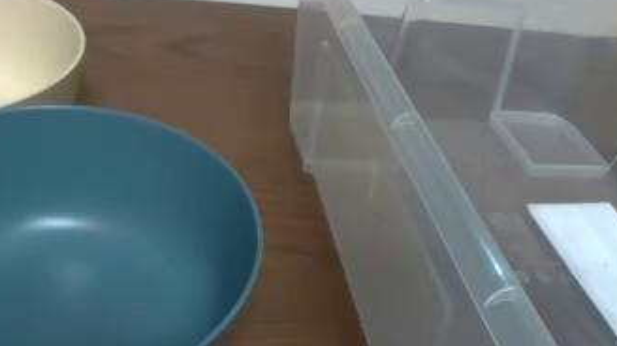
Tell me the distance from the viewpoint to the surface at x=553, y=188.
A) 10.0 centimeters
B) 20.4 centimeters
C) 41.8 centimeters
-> C) 41.8 centimeters
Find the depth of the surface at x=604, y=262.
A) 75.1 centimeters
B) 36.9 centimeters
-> B) 36.9 centimeters
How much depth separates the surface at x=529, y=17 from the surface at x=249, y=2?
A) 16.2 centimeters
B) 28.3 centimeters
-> A) 16.2 centimeters
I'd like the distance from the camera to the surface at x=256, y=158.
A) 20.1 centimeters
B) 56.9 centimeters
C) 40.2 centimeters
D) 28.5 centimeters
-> C) 40.2 centimeters
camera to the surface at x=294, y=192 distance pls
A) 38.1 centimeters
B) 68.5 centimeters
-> A) 38.1 centimeters
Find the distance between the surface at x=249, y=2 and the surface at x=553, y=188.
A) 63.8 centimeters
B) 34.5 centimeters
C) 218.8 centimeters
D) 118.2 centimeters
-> B) 34.5 centimeters
